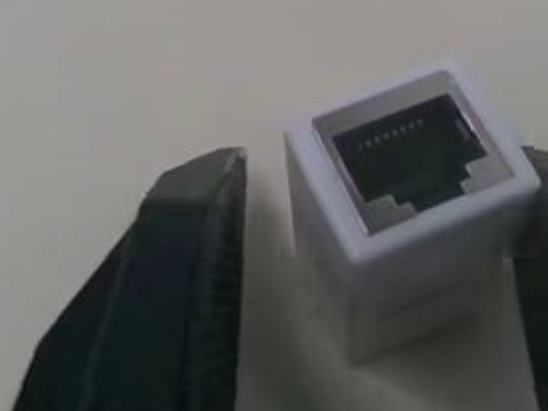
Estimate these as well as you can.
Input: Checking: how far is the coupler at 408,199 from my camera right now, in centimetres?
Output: 8.2 centimetres
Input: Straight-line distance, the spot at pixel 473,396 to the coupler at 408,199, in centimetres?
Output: 2.8 centimetres
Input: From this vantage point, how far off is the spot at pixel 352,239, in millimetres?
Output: 77 millimetres
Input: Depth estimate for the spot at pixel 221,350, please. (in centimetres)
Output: 8.5 centimetres
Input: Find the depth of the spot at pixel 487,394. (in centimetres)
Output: 9.5 centimetres
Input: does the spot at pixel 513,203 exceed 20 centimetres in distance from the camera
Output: No
